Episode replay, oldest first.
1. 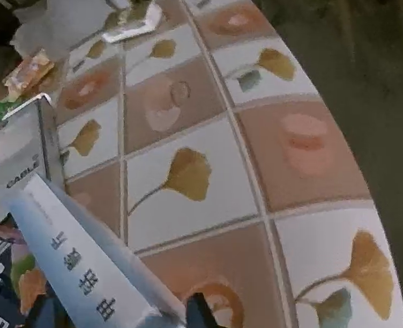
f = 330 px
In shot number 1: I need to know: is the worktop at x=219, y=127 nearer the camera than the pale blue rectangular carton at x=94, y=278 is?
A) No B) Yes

A

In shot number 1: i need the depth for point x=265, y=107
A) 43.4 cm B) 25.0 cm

B

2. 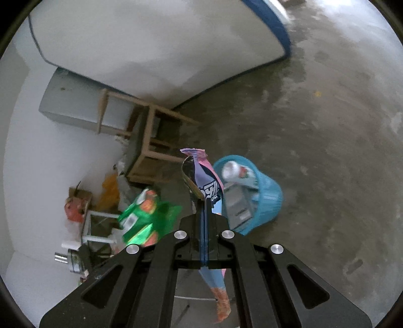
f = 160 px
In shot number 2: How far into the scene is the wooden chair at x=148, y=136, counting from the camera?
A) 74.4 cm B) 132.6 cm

A

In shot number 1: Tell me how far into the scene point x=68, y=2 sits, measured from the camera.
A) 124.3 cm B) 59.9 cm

A

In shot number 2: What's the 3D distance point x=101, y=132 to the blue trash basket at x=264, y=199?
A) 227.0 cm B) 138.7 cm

A

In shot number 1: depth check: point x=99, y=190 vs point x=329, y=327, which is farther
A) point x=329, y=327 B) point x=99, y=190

B

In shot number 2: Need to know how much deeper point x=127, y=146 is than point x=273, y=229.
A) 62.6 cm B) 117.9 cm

B

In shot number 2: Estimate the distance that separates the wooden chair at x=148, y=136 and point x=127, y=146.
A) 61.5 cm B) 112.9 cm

B

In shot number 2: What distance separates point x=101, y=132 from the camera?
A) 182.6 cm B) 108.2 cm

A

